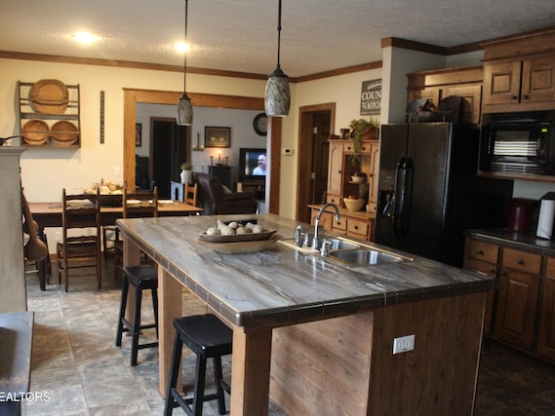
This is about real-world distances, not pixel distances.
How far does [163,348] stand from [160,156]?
10.1 meters

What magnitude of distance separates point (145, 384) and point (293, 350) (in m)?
1.02

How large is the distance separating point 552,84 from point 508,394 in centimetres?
216

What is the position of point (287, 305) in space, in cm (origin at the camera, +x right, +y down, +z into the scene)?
(4, 36, 185)

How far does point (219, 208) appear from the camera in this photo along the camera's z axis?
758cm

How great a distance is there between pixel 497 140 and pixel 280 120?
159 inches

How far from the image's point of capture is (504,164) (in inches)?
155

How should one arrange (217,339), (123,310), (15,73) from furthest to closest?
(15,73)
(123,310)
(217,339)

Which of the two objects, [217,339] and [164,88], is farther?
[164,88]

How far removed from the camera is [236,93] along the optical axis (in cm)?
721

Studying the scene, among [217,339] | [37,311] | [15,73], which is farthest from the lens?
[15,73]

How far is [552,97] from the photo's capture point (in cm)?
362

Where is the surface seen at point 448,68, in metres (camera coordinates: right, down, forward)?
(1.58, -1.29, 4.67)

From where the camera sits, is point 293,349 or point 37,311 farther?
point 37,311

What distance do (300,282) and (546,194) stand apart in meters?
2.73

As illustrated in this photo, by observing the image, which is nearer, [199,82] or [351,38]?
[351,38]

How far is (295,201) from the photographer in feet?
25.3

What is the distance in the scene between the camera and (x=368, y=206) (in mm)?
5538

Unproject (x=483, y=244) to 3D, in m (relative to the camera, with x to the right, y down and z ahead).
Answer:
(1.60, 0.28, 3.94)

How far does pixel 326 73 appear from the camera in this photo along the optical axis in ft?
22.6

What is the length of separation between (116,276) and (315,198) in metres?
3.51

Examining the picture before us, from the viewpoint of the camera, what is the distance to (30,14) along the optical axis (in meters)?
4.20

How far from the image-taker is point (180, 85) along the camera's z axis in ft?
22.5
